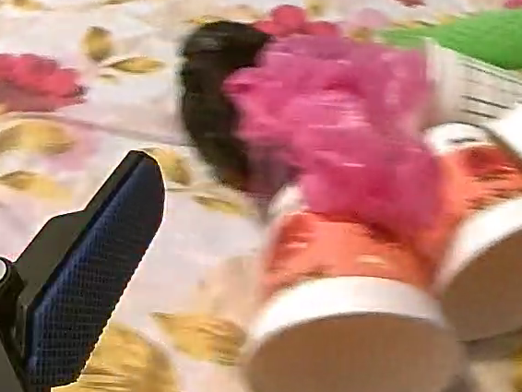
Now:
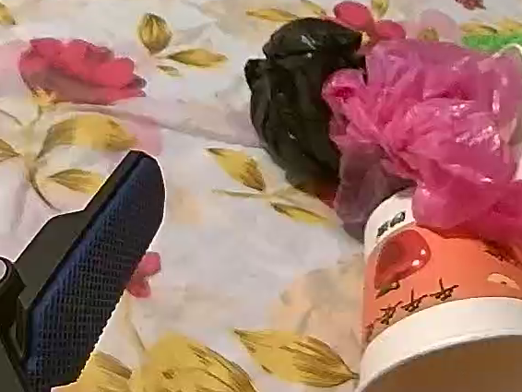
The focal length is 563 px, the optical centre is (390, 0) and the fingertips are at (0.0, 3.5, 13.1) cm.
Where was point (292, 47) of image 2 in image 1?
[197, 48]
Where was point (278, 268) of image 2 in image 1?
[197, 256]
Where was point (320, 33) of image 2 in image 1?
[222, 34]
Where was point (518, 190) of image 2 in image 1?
[394, 175]
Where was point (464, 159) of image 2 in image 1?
[339, 146]
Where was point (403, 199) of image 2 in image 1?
[293, 187]
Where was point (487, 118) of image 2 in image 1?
[364, 107]
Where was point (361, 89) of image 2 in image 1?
[259, 85]
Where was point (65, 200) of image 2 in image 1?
[12, 200]
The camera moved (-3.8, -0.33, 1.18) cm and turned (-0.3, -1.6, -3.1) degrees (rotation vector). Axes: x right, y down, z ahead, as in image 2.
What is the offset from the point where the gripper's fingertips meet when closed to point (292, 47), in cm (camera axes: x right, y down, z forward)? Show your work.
In image 1: (197, 48)
Lens distortion: too large to triangulate
Depth by eye ≈ 23.0 cm
Right of the camera = (x − centre x) × depth / focal length = (292 − 390) × 23.0 / 563 = -4.0 cm
Down from the camera = (y − centre y) × depth / focal length = (47 − 0) × 23.0 / 563 = 1.9 cm
Offset = (right, down, depth) − fingertips = (-4.0, 1.9, 23.0) − (0.0, 3.5, 13.1) = (-4.0, -1.6, 9.9) cm
Would the fingertips close on that exact spot? no
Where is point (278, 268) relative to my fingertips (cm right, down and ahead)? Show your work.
In image 1: (197, 256)
Lens distortion: too large to triangulate
Depth by eye ≈ 20.8 cm
Right of the camera ≈ -4.5 cm
Down from the camera ≈ 11.0 cm
Offset = (right, down, depth) − fingertips = (-4.5, 11.0, 20.8) − (0.0, 3.5, 13.1) = (-4.5, 7.5, 7.7) cm
Would the fingertips close on that exact spot? no
